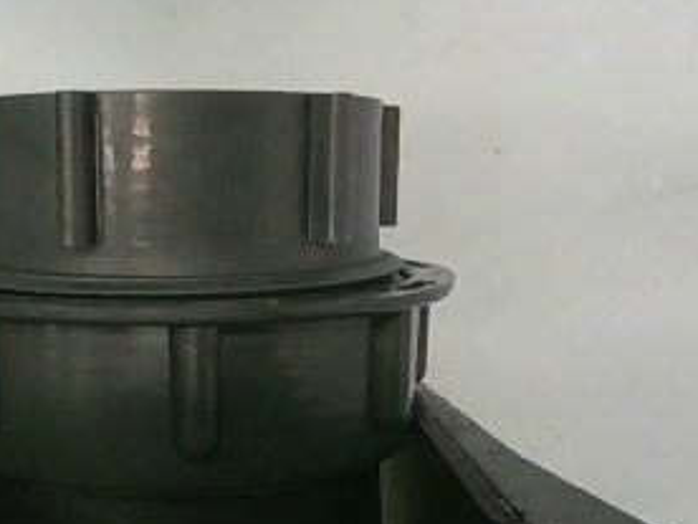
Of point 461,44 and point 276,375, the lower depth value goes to point 276,375.
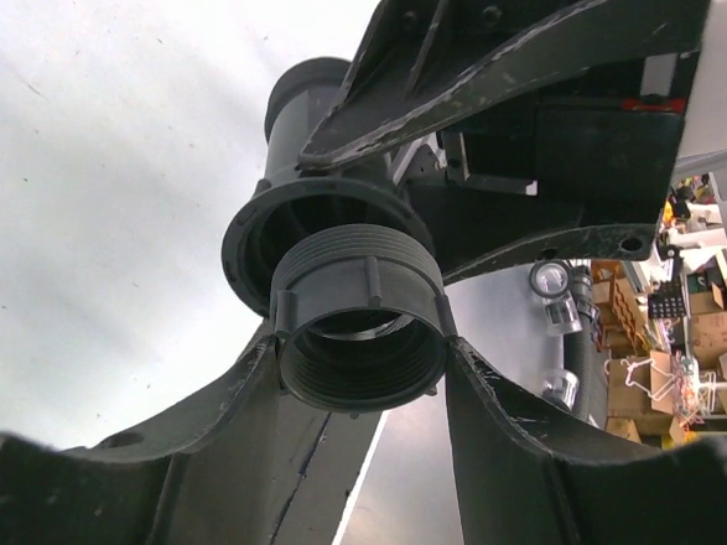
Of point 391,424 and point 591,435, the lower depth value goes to point 591,435.
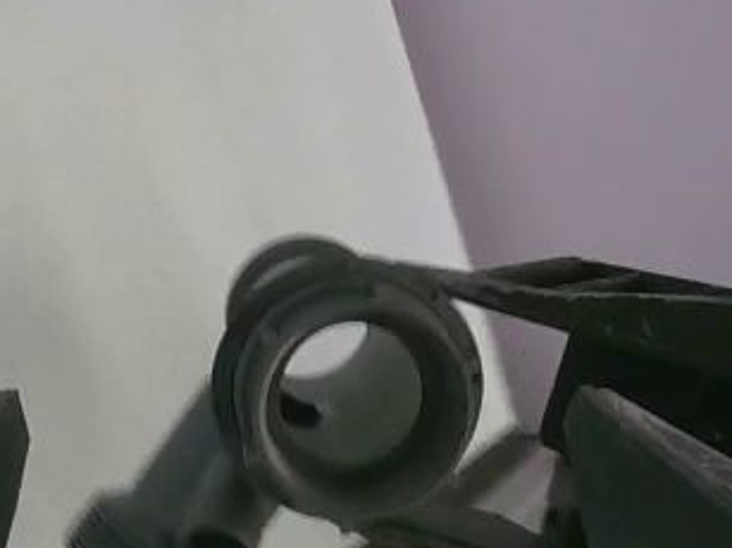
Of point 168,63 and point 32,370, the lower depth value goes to point 32,370.
